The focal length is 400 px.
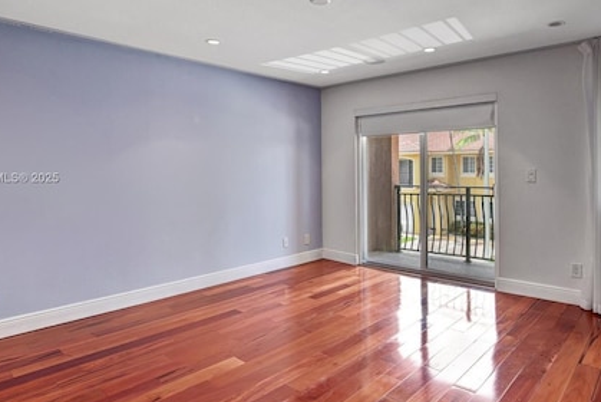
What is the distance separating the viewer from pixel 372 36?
3.46m

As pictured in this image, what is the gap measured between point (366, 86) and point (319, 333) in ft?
11.0

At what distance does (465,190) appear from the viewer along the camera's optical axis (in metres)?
4.77

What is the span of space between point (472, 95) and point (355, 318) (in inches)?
106

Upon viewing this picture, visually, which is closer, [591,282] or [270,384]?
[270,384]

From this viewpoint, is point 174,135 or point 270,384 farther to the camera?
point 174,135

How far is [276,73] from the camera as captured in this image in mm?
5015

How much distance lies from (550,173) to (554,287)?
1131mm

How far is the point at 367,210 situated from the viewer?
5.66 m

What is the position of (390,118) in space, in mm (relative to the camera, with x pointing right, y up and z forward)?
(1184, 1078, 5098)

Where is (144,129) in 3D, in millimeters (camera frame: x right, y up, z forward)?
(-1562, 730, 4194)

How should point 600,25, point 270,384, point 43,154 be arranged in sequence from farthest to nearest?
point 43,154
point 600,25
point 270,384

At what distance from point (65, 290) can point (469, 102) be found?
14.4 feet

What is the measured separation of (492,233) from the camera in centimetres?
472

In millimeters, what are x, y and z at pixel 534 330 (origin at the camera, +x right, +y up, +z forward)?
(1892, -1042, 3165)

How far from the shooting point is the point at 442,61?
4.28 metres

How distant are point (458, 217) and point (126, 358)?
12.8 feet

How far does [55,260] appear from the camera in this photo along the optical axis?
371 cm

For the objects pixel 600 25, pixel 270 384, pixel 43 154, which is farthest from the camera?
pixel 43 154

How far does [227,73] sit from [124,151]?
1522 mm

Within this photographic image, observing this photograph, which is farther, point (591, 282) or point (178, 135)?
point (178, 135)

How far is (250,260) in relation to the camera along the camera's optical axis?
5177mm

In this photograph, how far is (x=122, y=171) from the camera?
13.4 feet
